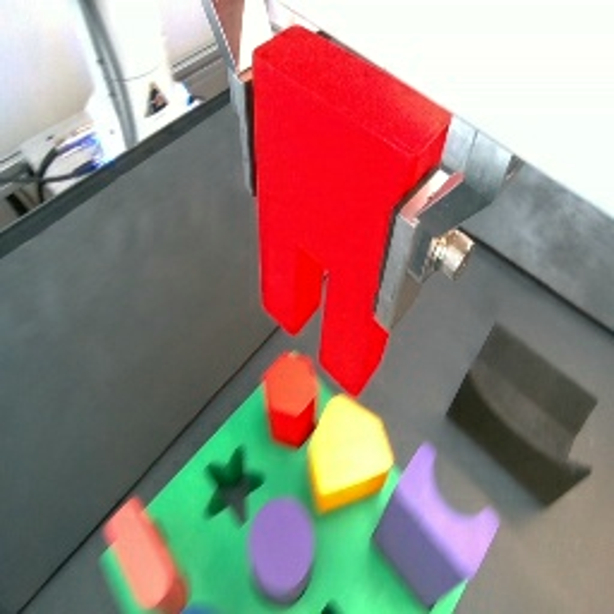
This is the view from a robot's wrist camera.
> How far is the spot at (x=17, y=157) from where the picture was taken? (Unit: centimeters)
It's roughly 70.0 cm from the lens.
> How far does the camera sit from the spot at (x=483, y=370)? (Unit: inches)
Looks like 18.1 in.
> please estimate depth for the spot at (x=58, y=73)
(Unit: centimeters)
Maybe 71.7 cm.
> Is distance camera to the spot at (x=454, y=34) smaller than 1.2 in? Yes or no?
No
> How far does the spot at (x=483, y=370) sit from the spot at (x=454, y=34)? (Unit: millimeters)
Estimated: 447 mm.
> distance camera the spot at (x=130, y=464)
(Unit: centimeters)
39.2 cm or so.
